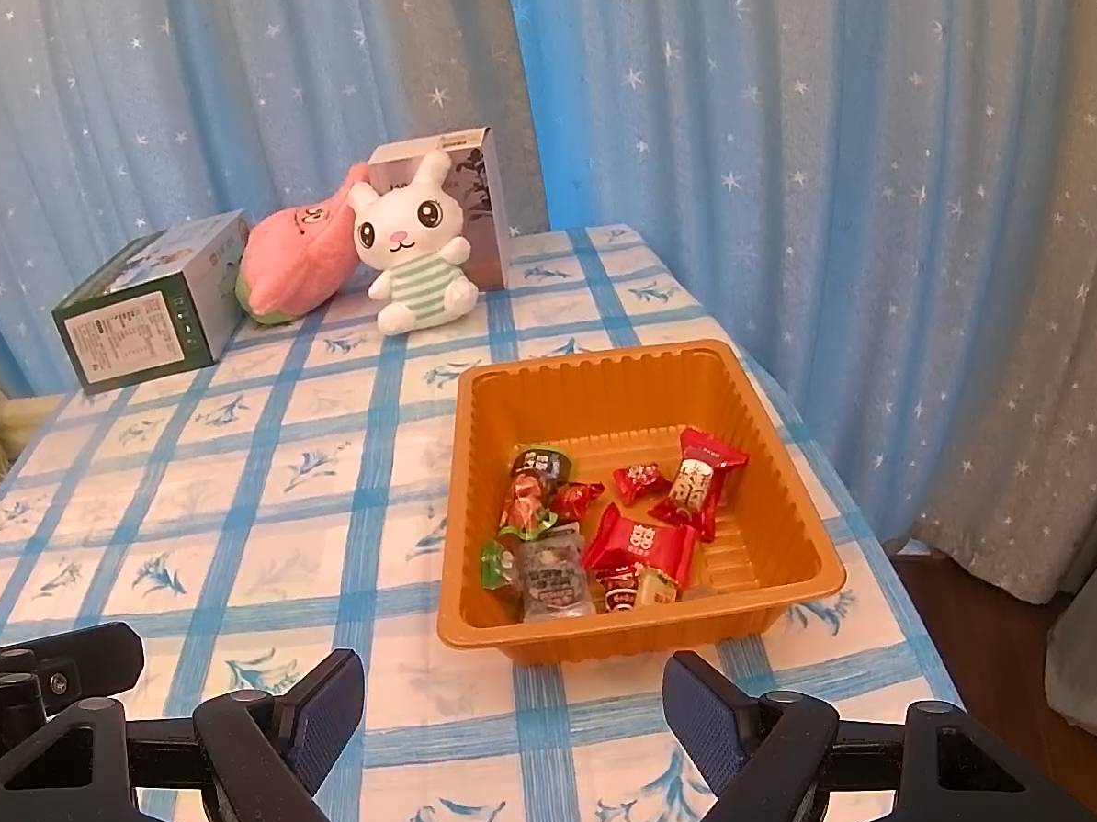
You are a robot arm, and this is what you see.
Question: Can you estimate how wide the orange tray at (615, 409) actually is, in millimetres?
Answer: 218 millimetres

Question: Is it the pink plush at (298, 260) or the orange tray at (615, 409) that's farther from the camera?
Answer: The pink plush

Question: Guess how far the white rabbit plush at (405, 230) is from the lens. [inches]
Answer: 27 inches

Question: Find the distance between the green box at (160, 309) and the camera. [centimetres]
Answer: 72 centimetres

